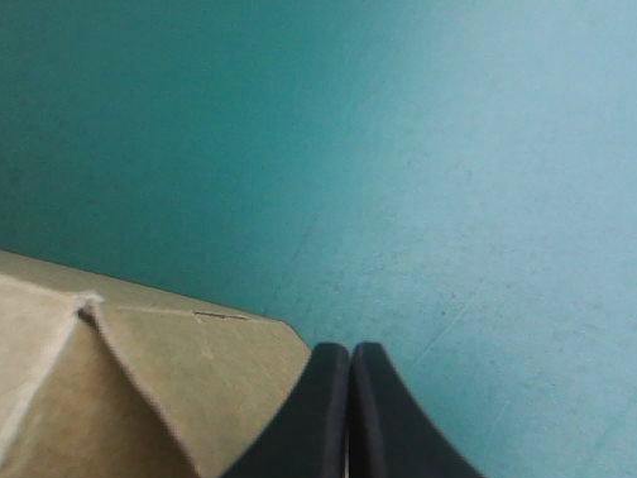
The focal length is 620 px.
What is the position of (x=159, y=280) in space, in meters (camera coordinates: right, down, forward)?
(-0.084, 0.022, 0.335)

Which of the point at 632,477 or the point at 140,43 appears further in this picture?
the point at 140,43

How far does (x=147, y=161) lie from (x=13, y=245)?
8.6 centimetres

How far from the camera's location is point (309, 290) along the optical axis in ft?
1.050

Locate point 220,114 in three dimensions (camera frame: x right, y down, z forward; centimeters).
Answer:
(-5.5, -7.0, 35.1)

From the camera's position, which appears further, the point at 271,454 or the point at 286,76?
the point at 286,76

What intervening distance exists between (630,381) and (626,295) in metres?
0.039

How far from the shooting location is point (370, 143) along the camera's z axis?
332 mm

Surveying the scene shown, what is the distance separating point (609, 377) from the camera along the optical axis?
0.941 feet

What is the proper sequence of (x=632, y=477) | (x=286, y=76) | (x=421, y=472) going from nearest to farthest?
(x=421, y=472)
(x=632, y=477)
(x=286, y=76)

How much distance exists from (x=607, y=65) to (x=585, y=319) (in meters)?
0.133

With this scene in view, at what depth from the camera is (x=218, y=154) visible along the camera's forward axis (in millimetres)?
346

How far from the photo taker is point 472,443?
29.1 centimetres

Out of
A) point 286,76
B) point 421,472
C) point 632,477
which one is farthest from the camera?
point 286,76

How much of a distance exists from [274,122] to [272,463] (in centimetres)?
28.2

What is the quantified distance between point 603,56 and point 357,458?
296 mm

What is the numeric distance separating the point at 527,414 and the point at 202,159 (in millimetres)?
211

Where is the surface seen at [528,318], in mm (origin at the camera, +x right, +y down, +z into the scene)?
(101, 38, 298)

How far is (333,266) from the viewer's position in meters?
0.321

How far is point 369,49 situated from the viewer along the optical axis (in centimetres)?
34.5

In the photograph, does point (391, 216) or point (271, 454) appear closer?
point (271, 454)

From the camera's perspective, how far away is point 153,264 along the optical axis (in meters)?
0.337

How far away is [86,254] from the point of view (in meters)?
0.345
